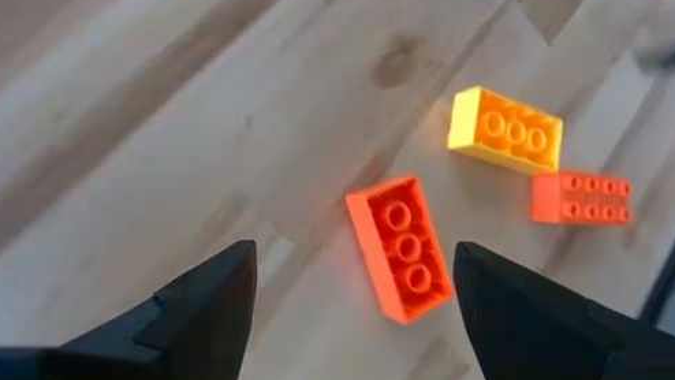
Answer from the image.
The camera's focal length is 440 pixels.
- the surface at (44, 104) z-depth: 17.0 cm.
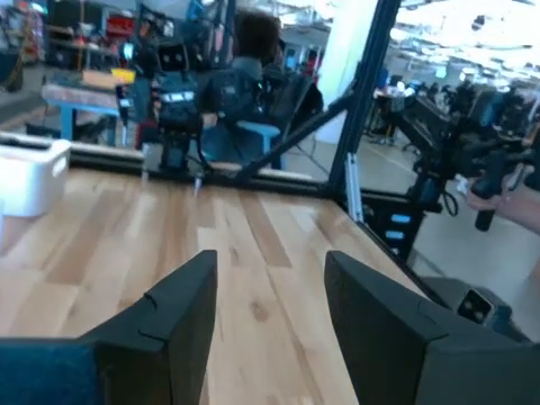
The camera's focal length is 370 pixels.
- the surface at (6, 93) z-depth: 380.2 cm.
